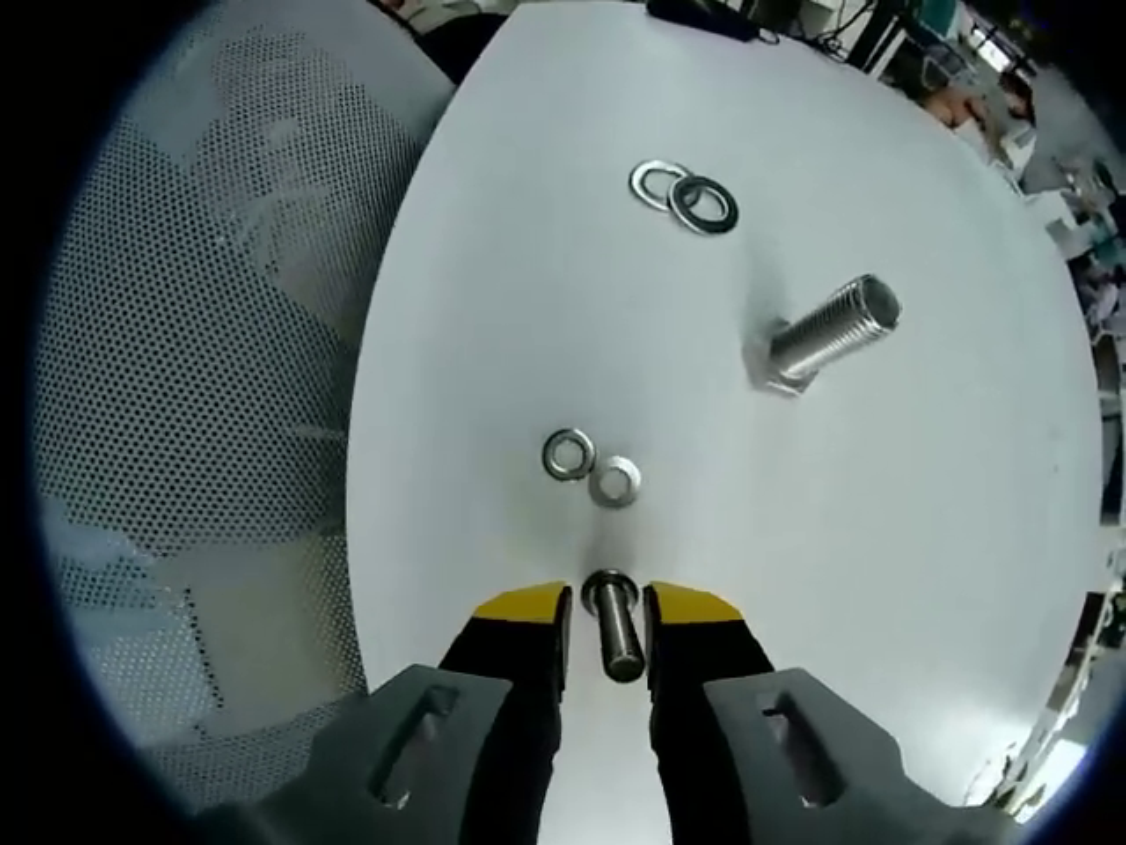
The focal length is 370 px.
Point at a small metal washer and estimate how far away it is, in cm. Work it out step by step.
Location: (569, 435)
Endpoints: (542, 455), (595, 455)
Size in pixels = 595 − 542 = 53 px
Actual size ≈ 2.0 cm
Depth = focal length × actual size ÷ size in pixels = 370 × 2.0 ÷ 53 = 14.0 cm
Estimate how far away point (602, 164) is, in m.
0.162
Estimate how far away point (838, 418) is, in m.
0.145
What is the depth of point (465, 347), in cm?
14.8
